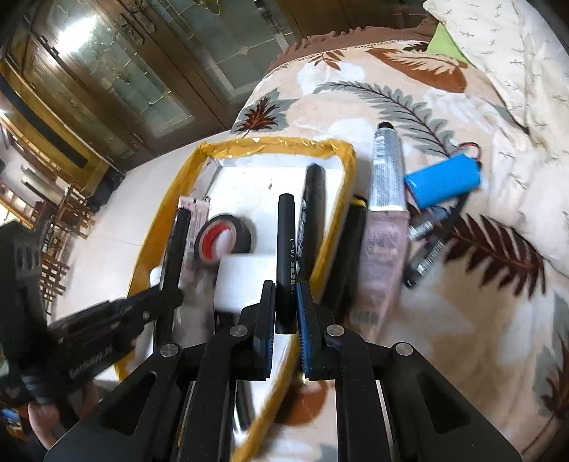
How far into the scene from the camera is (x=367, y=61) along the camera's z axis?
0.272 meters

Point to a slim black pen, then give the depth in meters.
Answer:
[285,251], 0.129 meters

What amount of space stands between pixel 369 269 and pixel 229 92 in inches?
48.08

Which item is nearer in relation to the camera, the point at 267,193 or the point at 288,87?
the point at 267,193

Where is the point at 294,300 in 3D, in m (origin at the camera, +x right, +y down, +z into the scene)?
(0.006, 0.039, 0.123)

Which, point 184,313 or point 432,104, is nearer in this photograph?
point 184,313

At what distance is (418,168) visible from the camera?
0.583 ft

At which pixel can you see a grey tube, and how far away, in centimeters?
(387,171), 17.6 centimeters

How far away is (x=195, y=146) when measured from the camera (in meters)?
1.399

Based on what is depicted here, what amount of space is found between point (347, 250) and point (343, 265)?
0.041ft

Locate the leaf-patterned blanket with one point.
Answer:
(469, 324)

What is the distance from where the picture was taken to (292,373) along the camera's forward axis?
0.131 meters

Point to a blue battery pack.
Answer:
(443, 184)

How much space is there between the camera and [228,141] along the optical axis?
0.748 ft

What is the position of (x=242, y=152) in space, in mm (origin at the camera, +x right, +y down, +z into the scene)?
(-46, -86, 234)

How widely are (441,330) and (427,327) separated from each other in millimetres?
12

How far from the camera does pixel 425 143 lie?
0.182 metres

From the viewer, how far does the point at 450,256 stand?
138 millimetres

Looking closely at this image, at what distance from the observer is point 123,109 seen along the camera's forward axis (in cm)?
117.4

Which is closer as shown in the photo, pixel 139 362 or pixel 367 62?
pixel 139 362

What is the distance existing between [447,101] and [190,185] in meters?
0.335
